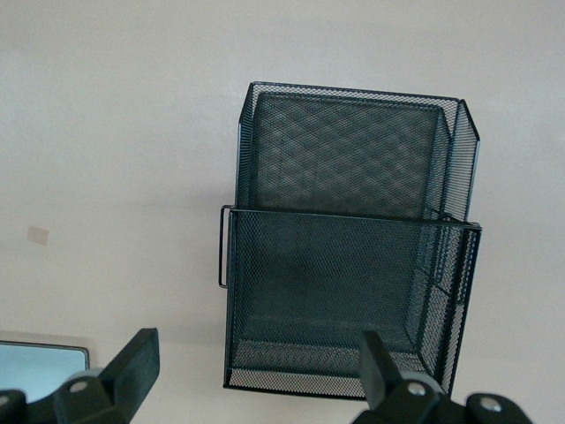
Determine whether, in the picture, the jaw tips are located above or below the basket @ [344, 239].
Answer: Below
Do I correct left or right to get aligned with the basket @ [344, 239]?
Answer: Right
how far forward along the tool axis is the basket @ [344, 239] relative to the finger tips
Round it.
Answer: 32 cm
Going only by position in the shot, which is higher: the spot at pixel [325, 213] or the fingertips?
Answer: The spot at pixel [325, 213]
